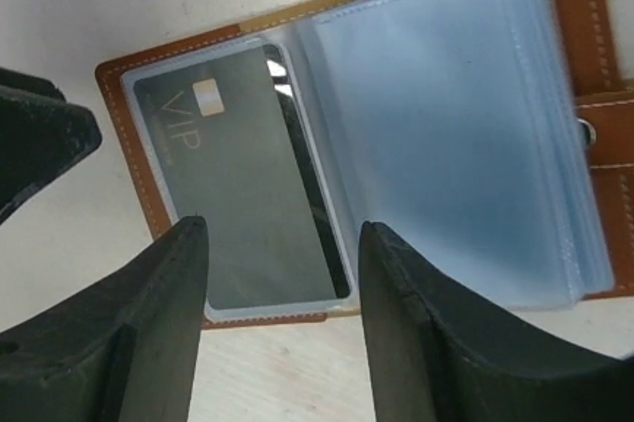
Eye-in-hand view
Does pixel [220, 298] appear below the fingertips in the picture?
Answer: Yes.
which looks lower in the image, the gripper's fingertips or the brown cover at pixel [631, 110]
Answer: The gripper's fingertips.
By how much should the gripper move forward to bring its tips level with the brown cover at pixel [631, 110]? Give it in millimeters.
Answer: Around 27 mm.
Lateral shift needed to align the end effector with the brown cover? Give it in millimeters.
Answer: 87 mm right.
